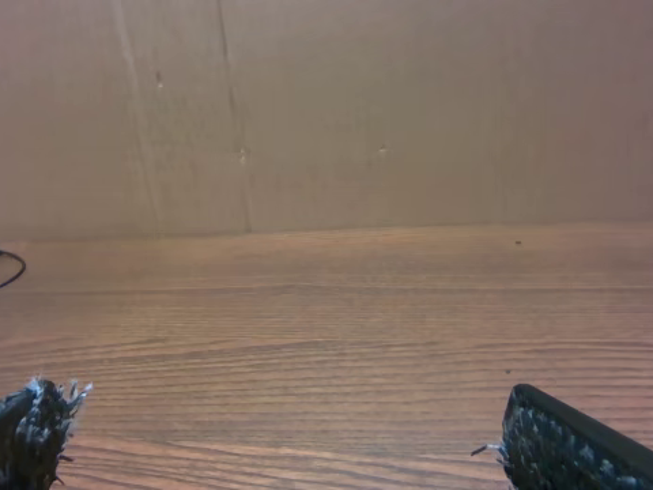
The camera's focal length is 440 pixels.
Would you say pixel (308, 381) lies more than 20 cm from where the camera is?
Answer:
yes
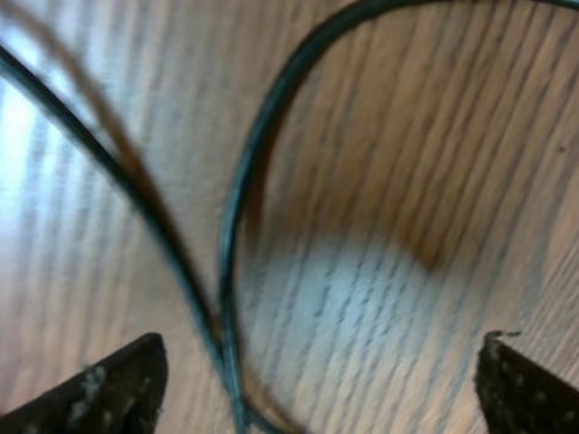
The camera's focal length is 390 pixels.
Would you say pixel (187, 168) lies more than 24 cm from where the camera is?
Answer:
no
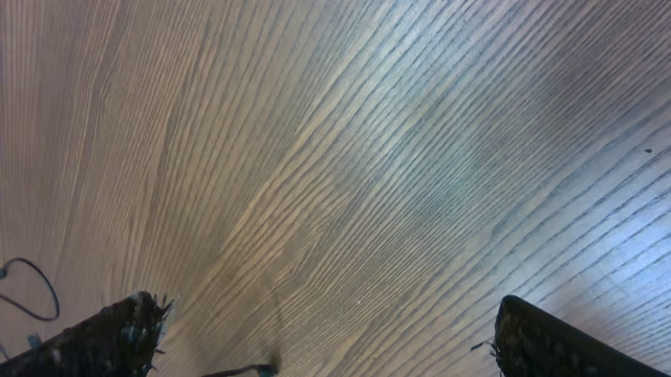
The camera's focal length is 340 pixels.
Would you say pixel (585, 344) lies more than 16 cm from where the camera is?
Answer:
no
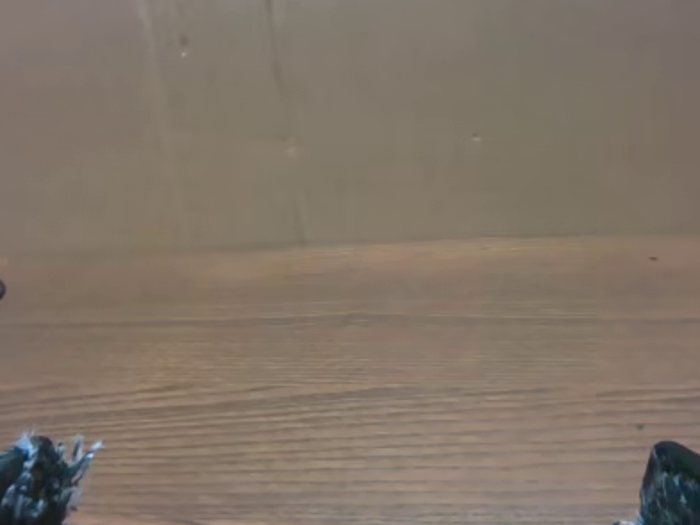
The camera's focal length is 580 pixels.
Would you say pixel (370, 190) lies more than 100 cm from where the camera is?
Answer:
no
